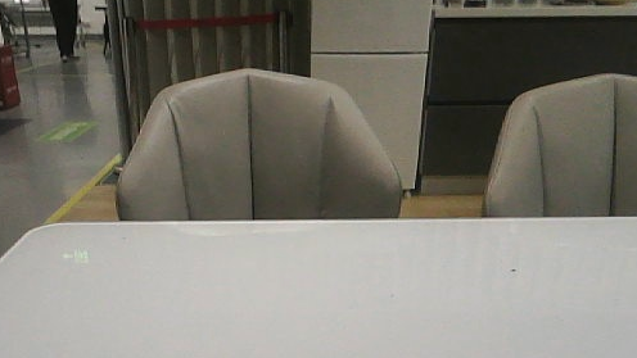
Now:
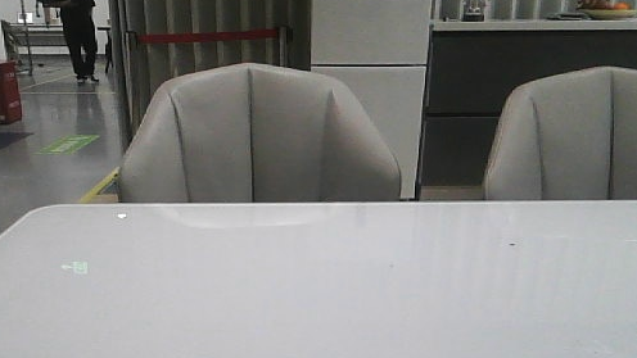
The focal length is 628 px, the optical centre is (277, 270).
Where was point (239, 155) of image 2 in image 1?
[239, 164]
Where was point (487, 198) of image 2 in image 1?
[487, 212]
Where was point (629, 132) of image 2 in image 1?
[632, 142]
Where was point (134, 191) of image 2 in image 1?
[133, 203]
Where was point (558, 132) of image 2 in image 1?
[560, 142]
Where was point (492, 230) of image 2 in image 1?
[493, 252]
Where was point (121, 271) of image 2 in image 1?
[122, 301]
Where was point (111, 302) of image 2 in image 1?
[112, 338]
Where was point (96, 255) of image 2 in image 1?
[97, 283]
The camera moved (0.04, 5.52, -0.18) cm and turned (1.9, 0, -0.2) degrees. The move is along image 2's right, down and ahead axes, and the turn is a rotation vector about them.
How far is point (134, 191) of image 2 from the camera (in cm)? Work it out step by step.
Same point in image 1: (133, 203)
Lens distortion: small
With the camera's turn undone = (133, 203) rotated by (-1.9, 0, 0.2) degrees = (134, 223)
Parallax in y = 223 − 191 = 32 px
Pixels from centre = 223 − 270 = -47 px
Depth = (focal length × move down − pixels from centre × move ahead) ÷ parallax = (628 × 5.52 − (-47) × (-0.18)) ÷ 32 = (3466.56 − 8.46) ÷ 32 = 3458.1 ÷ 32 = 108.1 cm
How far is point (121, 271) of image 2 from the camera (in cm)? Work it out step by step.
Same point in image 1: (122, 301)
Lens distortion: small
With the camera's turn undone = (122, 301) rotated by (-1.9, 0, 0.2) degrees = (122, 321)
Parallax in y = 321 − 271 = 50 px
Pixels from centre = 321 − 270 = 51 px
Depth = (focal length × move down − pixels from centre × move ahead) ÷ parallax = (628 × 5.52 − 51 × (-0.18)) ÷ 50 = (3466.56 − (-9.18)) ÷ 50 = 3475.74 ÷ 50 = 69.5 cm
